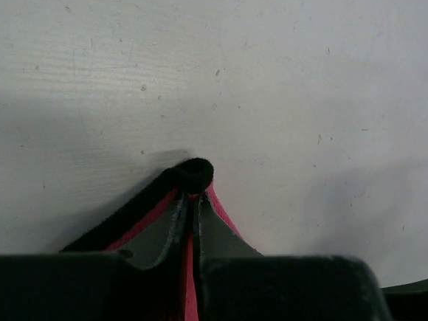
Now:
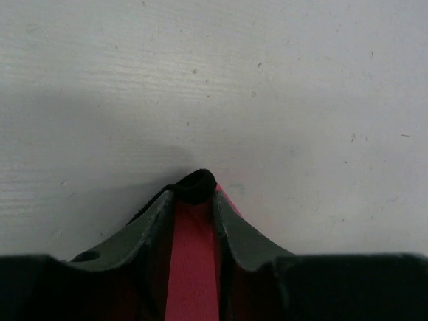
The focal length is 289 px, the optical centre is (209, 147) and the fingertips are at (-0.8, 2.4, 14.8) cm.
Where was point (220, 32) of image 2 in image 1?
[168, 38]
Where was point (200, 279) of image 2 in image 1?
out of view
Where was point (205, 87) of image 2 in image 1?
[158, 105]
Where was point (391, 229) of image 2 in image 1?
[361, 224]
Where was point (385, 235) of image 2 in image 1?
[356, 231]
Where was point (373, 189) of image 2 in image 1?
[341, 187]
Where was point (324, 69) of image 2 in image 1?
[285, 71]
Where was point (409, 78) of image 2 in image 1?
[364, 72]
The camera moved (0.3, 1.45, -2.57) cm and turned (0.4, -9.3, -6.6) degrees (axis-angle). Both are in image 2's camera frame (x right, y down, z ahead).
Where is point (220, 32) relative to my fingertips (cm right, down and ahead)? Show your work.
Match in image 1: (168, 38)
Lens distortion: small
With the camera's turn undone = (168, 38) rotated by (-0.4, 9.3, 6.6) degrees = (228, 40)
Disparity in x = 228 - 220 = 8 px, too small to triangulate
Estimated depth ≈ 16.9 cm
Right of the camera = (x - centre x) · depth / focal length = (220 - 209) · 16.9 / 289 = 0.6 cm
Down from the camera = (y - centre y) · depth / focal length = (32 - 147) · 16.9 / 289 = -6.7 cm
From the fingertips = (right, down, depth) - fingertips = (0.6, -6.7, 16.9) - (-0.8, 2.4, 14.8) = (1.4, -9.1, 2.1) cm
Between the fingers? no
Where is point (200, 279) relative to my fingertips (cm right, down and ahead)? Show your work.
Match in image 1: out of view, so can't triangulate
Estimated depth ≈ 18.0 cm
Right of the camera = (x - centre x) · depth / focal length = (200 - 209) · 18.0 / 289 = -0.6 cm
Down from the camera = (y - centre y) · depth / focal length = (279 - 147) · 18.0 / 289 = 8.2 cm
From the fingertips = (right, down, depth) - fingertips = (-0.6, 8.2, 18.0) - (-0.8, 2.4, 14.8) = (0.2, 5.8, 3.2) cm
Between the fingers? no
